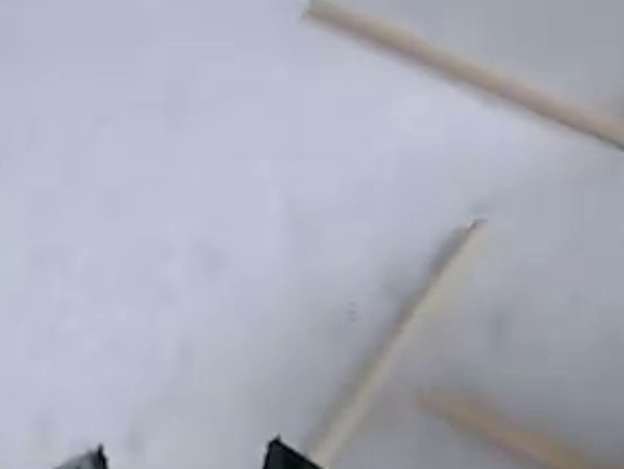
Q1. Is it more than 100 millimeters from the camera to the single chopstick @ (384, 369)? Answer in JSON.
A1. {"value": true}

Q2. closest to cam between the spot at pixel (213, 12) and the spot at pixel (443, 314)? Answer in JSON.
A2. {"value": "spot at pixel (443, 314)"}

Q3. What is the distance between the camera and the spot at pixel (561, 9)? Measure in millimeters. Answer in JSON.
A3. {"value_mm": 299}

